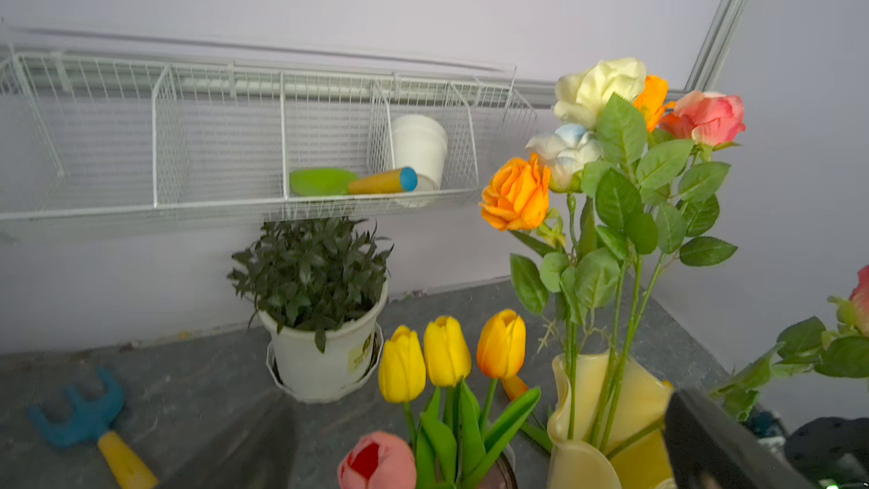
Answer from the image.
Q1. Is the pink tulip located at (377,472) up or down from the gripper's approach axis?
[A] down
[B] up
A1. [A]

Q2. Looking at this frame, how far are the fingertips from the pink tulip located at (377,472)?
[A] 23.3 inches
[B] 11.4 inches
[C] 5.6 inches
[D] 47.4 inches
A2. [C]

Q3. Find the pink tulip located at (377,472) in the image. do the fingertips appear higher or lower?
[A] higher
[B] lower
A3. [A]

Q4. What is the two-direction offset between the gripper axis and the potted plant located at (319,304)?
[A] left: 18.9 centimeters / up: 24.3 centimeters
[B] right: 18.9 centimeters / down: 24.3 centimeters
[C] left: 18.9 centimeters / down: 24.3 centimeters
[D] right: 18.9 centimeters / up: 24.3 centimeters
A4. [C]

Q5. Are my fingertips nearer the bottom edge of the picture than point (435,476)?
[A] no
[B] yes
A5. [A]

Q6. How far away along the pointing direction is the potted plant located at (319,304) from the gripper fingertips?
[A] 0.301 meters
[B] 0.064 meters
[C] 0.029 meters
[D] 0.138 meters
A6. [A]

